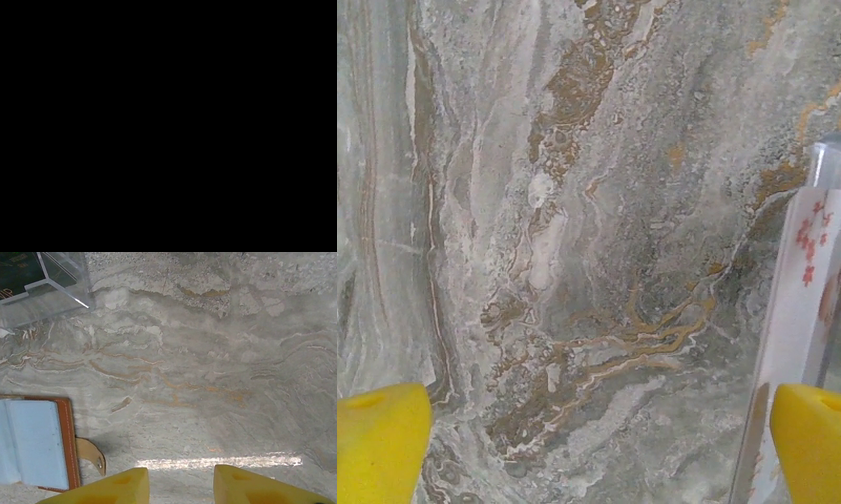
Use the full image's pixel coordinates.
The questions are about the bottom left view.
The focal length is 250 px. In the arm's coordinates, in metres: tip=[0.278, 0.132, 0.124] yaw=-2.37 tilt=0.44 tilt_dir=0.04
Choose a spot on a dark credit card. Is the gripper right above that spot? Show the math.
Dark credit card: pixel (17, 264)
Where the gripper would land: (228, 406)
Offset right in the image ≈ -0.153 m
Offset up in the image ≈ 0.112 m
Image right, in the arm's axes = (cos(yaw), sin(yaw)) = (cos(-2.37), sin(-2.37)) = (-0.717, -0.697)
Image up, in the arm's axes = (-sin(yaw), cos(yaw)) = (0.697, -0.717)
Move = offset right · image right + offset up · image up = -0.153 · (-0.717, -0.697) + 0.112 · (0.697, -0.717) = (0.188, 0.026) m
Goal = tip + move = (0.278, 0.132) + (0.188, 0.026) = (0.466, 0.158) m
Distance to move = √(0.188² + 0.026²) = 0.190 m
Lined up (within 0.02 m)? 0.190 ≥ 0.02, so no
